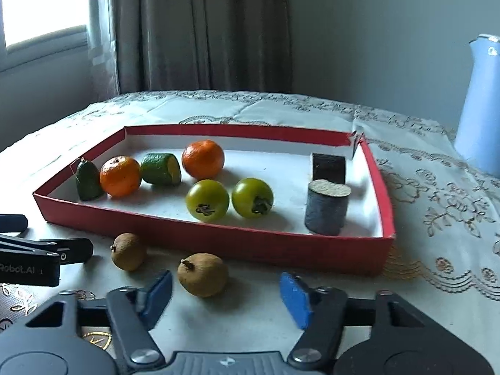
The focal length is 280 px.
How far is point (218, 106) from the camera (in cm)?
53.2
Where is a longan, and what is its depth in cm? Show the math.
Position in the image: (203, 274)
Endpoints: (180, 284), (226, 265)
Apparent size = sqrt((226 - 180)^2 + (284 - 265)^2) = 50 px
Physical size ≈ 3.0 cm
Distance = focal length * physical size / apparent size = 280 * 3.0 / 50 = 16.8 cm
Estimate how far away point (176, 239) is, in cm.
19.2
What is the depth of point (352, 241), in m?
0.156
